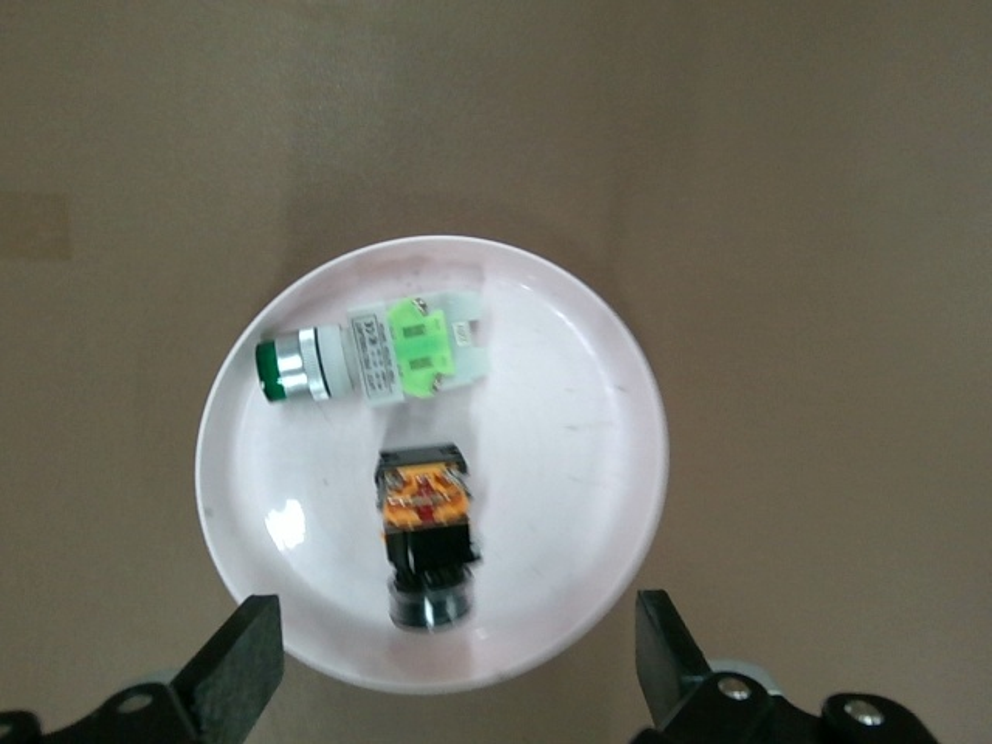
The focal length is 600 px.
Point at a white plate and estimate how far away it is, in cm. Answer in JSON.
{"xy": [560, 433], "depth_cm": 25.8}
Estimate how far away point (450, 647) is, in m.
0.26
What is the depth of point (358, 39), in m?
0.22
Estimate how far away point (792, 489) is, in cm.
28.8
